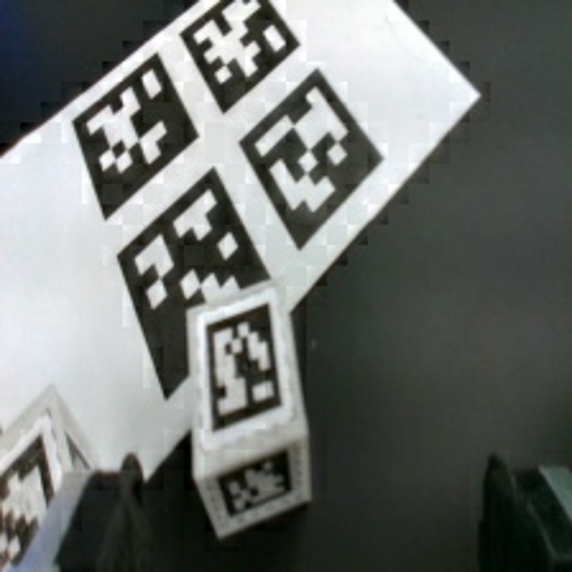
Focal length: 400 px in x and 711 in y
the tagged block seen at (251,450) width (real):
3 centimeters.
nearer of the tagged block seen at (251,450) and the square tag seen at (126,139):
The tagged block.
